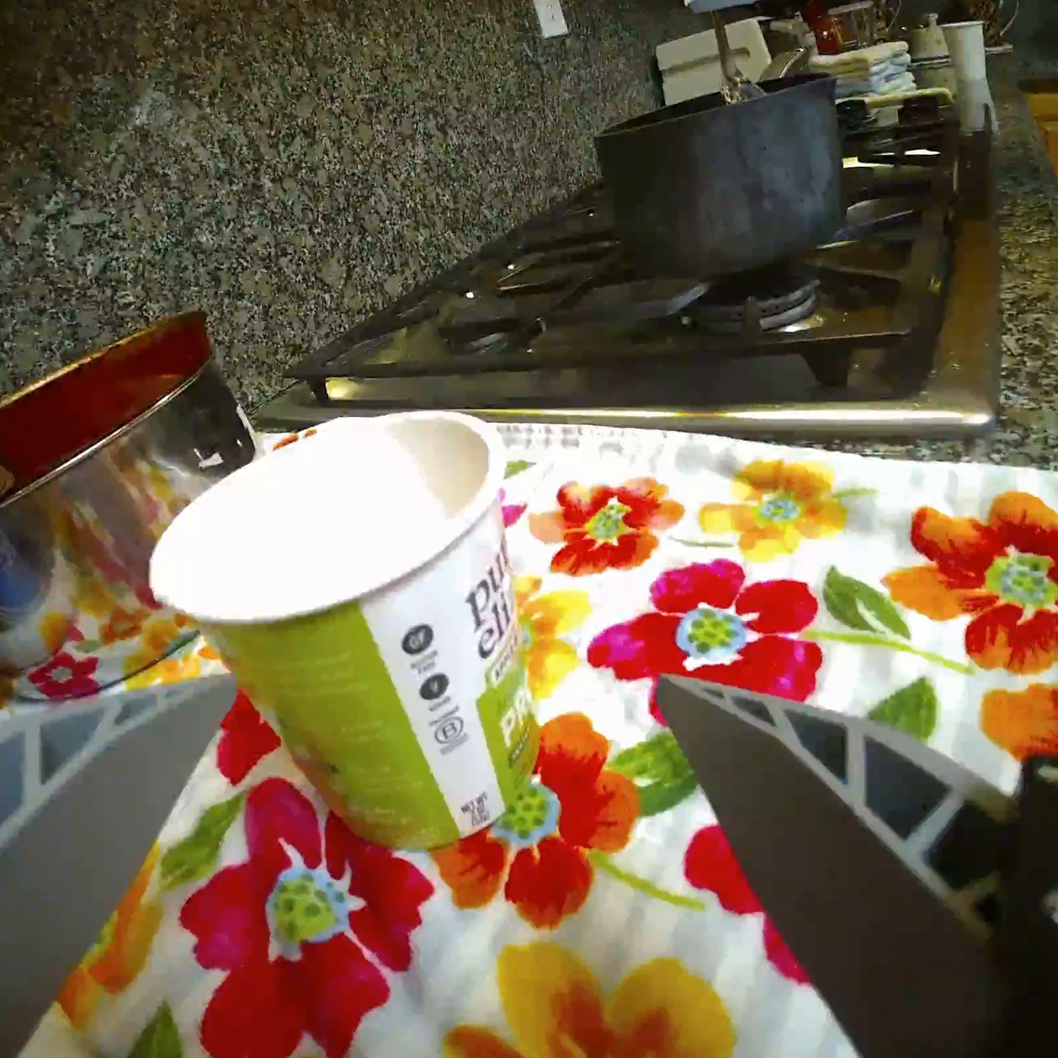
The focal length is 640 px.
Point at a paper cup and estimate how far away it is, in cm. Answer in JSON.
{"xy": [399, 519], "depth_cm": 18.9}
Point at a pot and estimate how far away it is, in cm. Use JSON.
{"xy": [718, 189], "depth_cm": 33.2}
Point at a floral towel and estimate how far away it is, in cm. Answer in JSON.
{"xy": [564, 985], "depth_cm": 12.8}
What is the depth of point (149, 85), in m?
0.507
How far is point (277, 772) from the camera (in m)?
0.208
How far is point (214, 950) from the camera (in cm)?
16.1
